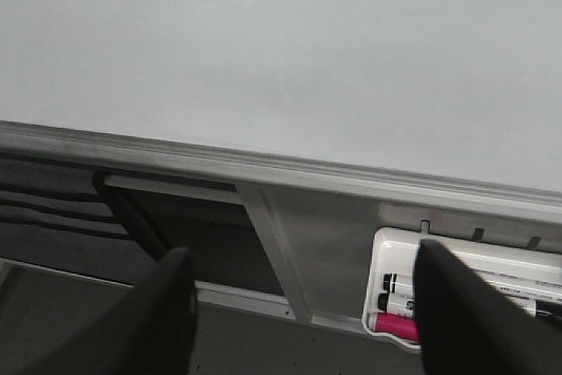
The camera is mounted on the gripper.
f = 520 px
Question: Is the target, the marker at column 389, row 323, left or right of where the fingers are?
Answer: right

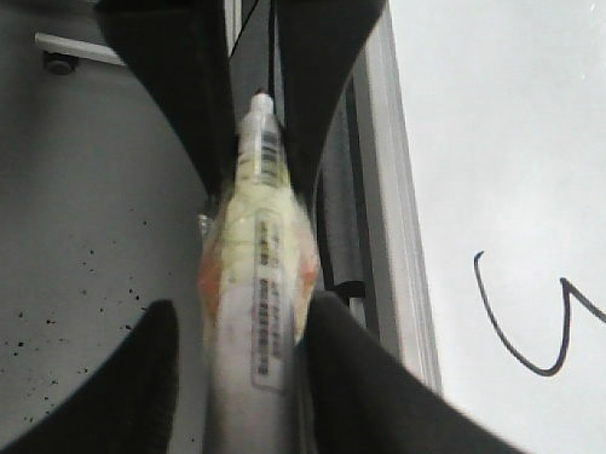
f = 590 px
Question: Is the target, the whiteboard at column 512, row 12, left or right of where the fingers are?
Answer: right

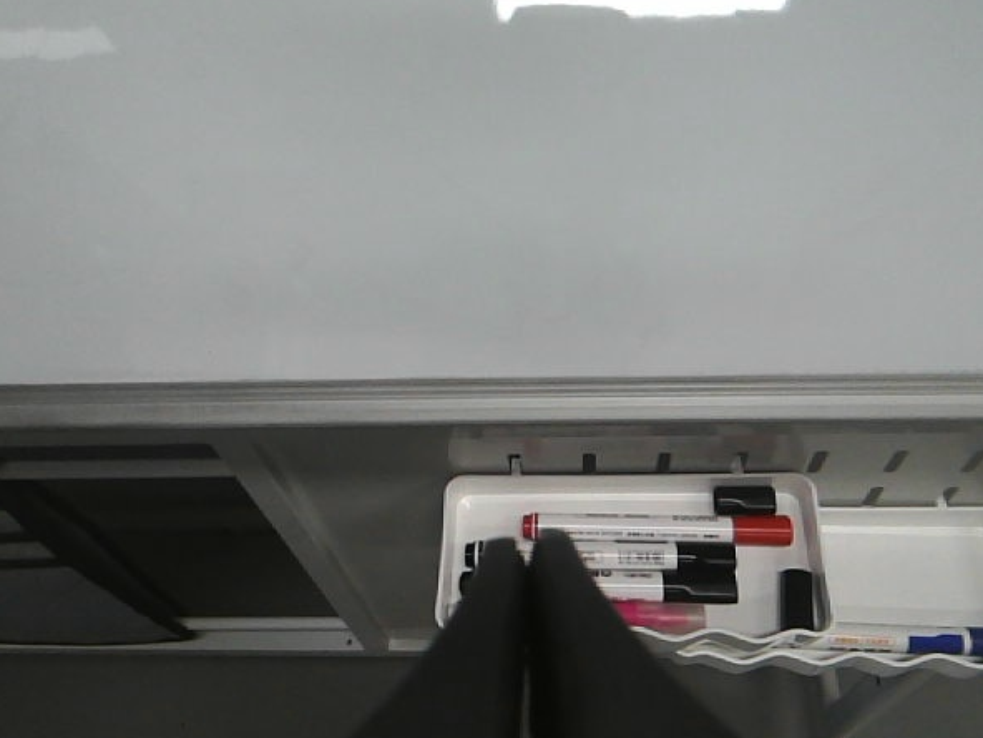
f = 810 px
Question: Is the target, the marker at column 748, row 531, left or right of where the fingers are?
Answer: right

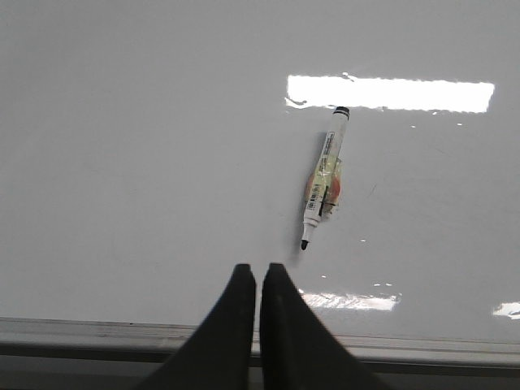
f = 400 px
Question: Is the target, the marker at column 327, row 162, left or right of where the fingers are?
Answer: right

